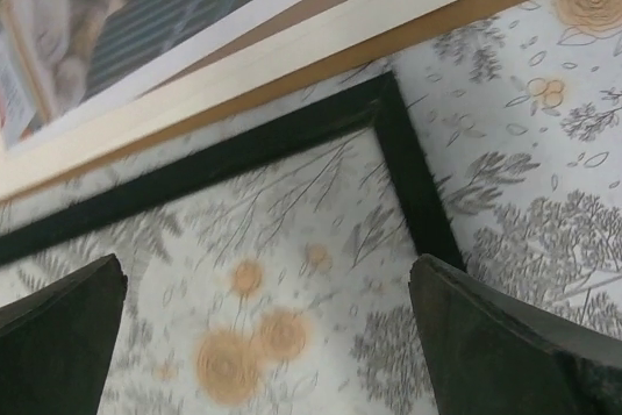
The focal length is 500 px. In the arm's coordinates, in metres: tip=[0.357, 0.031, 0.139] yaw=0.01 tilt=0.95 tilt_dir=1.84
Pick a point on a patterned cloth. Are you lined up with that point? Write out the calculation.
Patterned cloth: at (580, 98)
Going straight down, the gripper lands at: (353, 245)
Gap right in the picture ≈ 0.112 m
Gap up in the picture ≈ 0.073 m
Picture right, in the arm's axes = (cos(yaw), sin(yaw)) = (cos(0.01), sin(0.01)) = (1.000, 0.010)
Picture up, in the arm's axes = (-sin(yaw), cos(yaw)) = (-0.010, 1.000)
Move = gap right · picture right + gap up · picture up = 0.112 · (1.000, 0.010) + 0.073 · (-0.010, 1.000) = (0.111, 0.074) m
Target = tip + move = (0.357, 0.031) + (0.111, 0.074) = (0.468, 0.105) m
Distance to move = √(0.111² + 0.074²) = 0.133 m
Lined up (within 0.02 m)? 0.133 ≥ 0.02, so no
